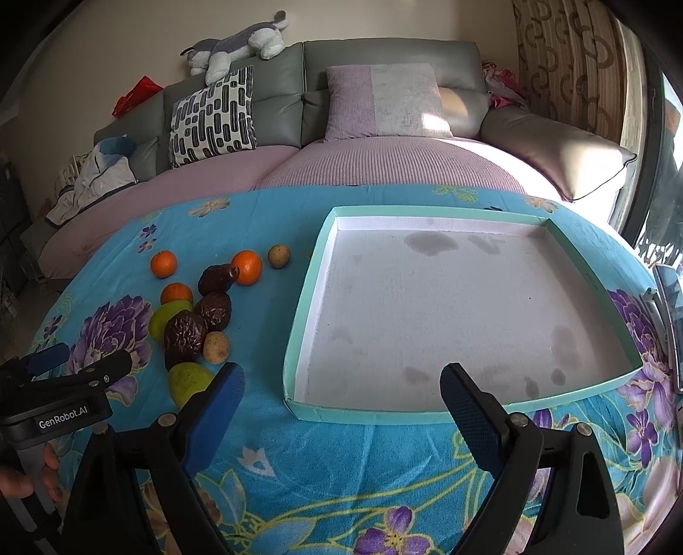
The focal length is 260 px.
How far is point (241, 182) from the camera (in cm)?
58.6
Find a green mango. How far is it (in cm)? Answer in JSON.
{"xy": [167, 311], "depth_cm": 19.8}
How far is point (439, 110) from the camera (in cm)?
64.9
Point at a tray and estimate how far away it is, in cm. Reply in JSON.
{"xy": [406, 291], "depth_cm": 22.9}
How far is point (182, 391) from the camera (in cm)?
14.5
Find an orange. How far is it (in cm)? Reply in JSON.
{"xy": [250, 264], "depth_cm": 25.2}
